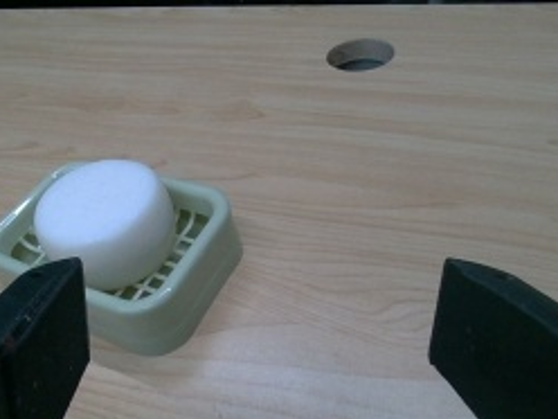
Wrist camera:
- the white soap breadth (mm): 63
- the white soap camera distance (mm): 219
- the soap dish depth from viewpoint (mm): 215
